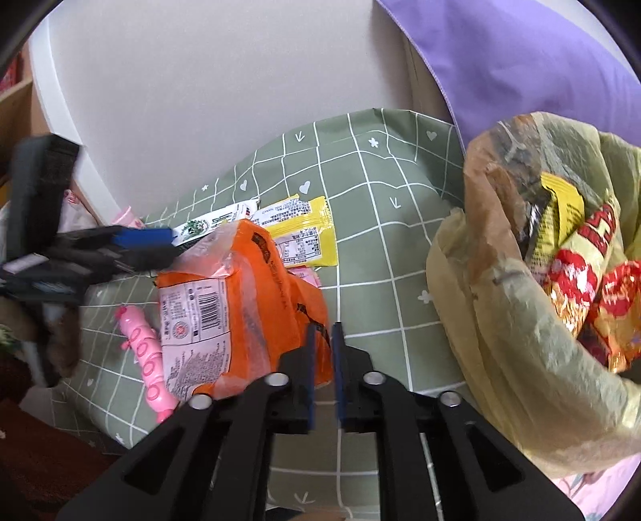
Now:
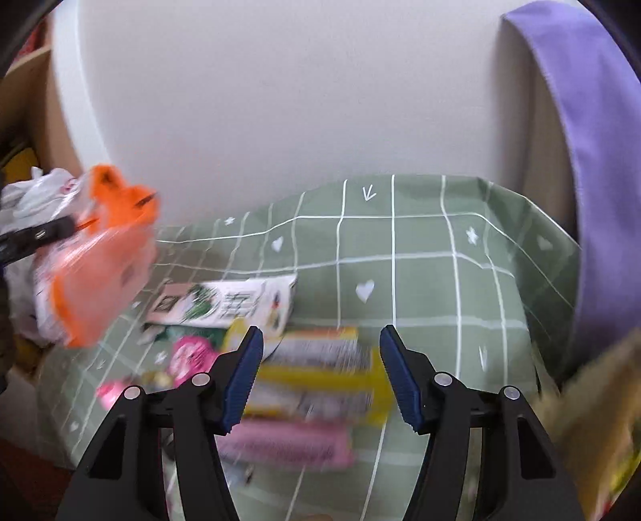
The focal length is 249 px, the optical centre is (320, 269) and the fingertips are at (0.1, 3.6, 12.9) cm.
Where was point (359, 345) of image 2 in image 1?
[301, 201]
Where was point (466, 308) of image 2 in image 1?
[372, 177]
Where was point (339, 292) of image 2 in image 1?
[288, 194]
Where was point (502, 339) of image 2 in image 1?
[409, 192]
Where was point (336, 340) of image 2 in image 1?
[285, 203]
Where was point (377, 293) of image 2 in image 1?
[313, 186]
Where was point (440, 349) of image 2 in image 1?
[359, 200]
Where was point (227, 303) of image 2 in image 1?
[214, 224]
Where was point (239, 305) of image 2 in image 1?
[223, 221]
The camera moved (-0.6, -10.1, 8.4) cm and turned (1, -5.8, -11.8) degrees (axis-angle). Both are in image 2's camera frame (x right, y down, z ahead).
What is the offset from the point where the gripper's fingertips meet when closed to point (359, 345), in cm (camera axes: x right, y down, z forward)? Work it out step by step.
Same point in image 1: (301, 201)
Lens distortion: small
Corrected for the turn = (301, 201) rotated by (-1, 5.8, 11.8) degrees = (340, 206)
Parallax in y = 206 - 345 = -139 px
Pixels from centre = 206 - 269 = -63 px
Depth = (focal length × move down - pixels from centre × move ahead) / parallax = (249 × (-10.1) - (-63) × 8.4) / (-139) = (-2514.9 - (-529.2)) / (-139) = -1985.7 / (-139) = 14.3 cm
Right of the camera ≈ 2.3 cm
Down from the camera ≈ 4.5 cm
From the fingertips = (right, down, depth) - fingertips = (2.3, 4.5, 14.3) - (0.1, 3.6, 12.9) = (2.2, 0.9, 1.4) cm
Between the fingers? maybe
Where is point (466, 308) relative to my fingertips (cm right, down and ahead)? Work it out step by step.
Same point in image 1: (372, 177)
Lens distortion: too large to triangulate
Depth by eye ≈ 14.9 cm
Right of the camera ≈ 10.1 cm
Down from the camera ≈ 2.7 cm
From the fingertips = (right, down, depth) - fingertips = (10.1, 2.7, 14.9) - (0.1, 3.6, 12.9) = (10.0, -0.9, 2.0) cm
Between the fingers? no
